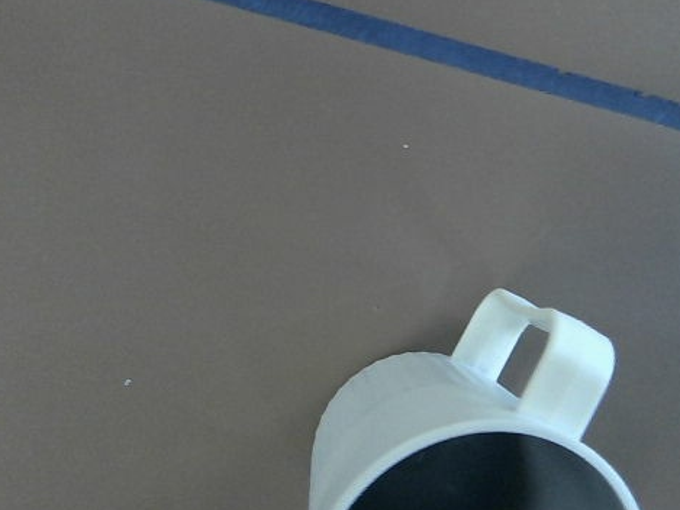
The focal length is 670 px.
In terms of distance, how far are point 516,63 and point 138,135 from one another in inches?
5.44

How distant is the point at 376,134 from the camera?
243 mm

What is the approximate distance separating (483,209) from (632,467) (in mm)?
115

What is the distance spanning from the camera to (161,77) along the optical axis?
0.24 metres

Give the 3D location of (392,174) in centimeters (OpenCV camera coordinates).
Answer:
(1.9, -2.9, 24.4)

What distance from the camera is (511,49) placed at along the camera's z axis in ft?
0.80

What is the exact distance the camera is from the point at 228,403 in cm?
24.6

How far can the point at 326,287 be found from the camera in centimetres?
24.5

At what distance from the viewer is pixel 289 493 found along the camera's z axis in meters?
0.25

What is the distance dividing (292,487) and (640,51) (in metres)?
0.21

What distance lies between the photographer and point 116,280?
0.24 meters

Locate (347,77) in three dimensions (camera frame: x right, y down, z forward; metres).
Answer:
(0.003, -0.064, 0.241)

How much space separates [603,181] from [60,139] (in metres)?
0.20

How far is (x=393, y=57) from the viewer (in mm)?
241

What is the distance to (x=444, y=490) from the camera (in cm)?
24.3

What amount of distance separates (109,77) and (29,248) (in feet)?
0.21

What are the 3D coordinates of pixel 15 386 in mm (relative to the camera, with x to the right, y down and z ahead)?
(-113, 46, 242)

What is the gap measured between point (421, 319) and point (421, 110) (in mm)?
76
